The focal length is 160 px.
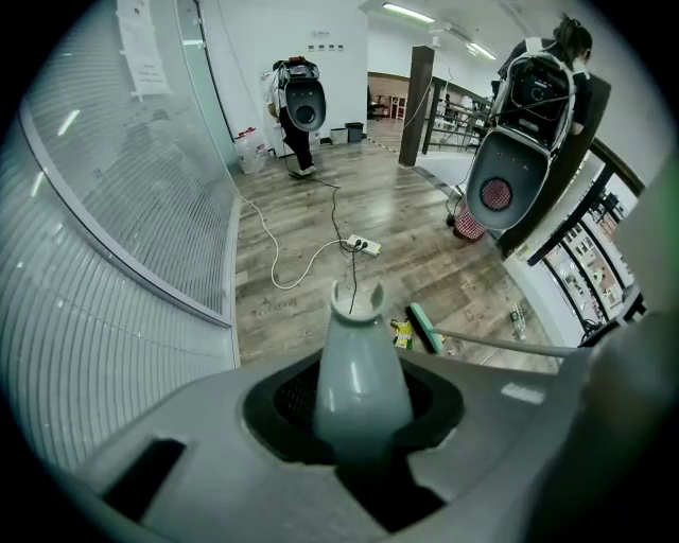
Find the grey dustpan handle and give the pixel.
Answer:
(357, 367)

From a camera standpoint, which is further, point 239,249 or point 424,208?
point 424,208

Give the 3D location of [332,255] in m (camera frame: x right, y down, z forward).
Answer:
(-0.071, -0.083, 0.956)

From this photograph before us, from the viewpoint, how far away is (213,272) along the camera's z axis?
2.463 feet

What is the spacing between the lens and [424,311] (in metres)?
0.743

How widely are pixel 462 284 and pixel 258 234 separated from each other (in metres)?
1.397

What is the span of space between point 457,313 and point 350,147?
97.14 inches

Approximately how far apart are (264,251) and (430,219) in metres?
1.221

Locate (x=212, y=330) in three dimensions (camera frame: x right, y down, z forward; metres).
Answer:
(-0.598, 0.281, 0.581)

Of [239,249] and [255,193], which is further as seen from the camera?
[255,193]

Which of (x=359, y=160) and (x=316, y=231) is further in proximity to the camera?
(x=359, y=160)

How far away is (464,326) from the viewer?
681 millimetres

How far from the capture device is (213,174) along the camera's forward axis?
914mm

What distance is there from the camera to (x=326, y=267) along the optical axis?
90.9cm

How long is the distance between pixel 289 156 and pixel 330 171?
942 millimetres

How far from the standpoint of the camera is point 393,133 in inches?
102.39

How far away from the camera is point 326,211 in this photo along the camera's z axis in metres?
1.189

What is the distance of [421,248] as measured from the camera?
3.141ft
